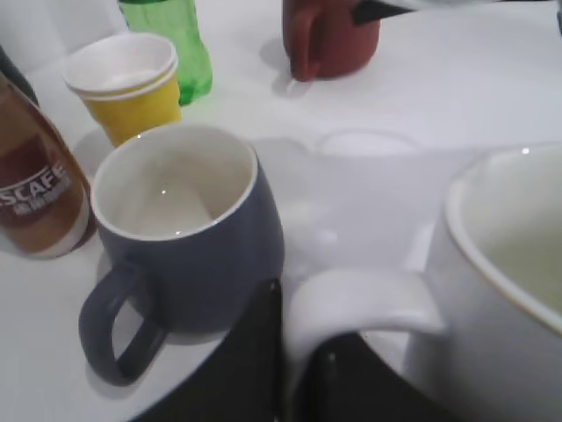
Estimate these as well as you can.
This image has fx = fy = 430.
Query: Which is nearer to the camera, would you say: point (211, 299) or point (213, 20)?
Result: point (211, 299)
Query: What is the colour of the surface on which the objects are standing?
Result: The surface is white.
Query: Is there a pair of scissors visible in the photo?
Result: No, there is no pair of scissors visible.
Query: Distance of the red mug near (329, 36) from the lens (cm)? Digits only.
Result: 36
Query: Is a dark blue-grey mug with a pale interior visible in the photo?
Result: Yes, a dark blue-grey mug with a pale interior is visible.
